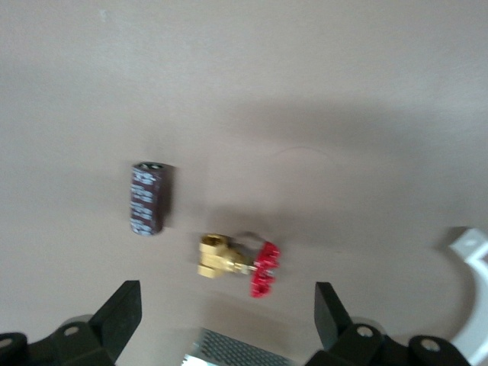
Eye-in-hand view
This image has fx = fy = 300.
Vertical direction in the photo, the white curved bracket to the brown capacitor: up.
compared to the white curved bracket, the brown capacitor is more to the left in this shot.
